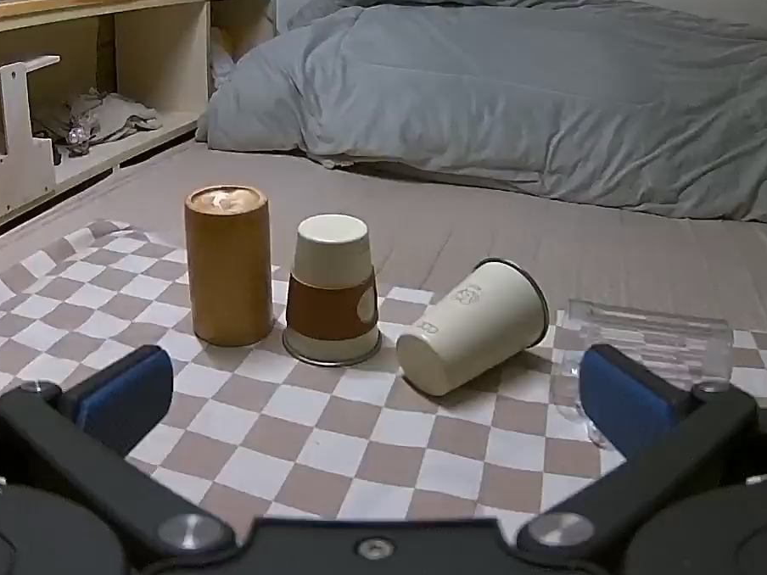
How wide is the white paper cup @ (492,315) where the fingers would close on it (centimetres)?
roughly 7 centimetres

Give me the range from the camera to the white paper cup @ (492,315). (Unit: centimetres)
roughly 46 centimetres

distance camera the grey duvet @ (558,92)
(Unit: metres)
roughly 1.13 metres

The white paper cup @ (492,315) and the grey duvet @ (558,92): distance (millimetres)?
roughly 761 millimetres

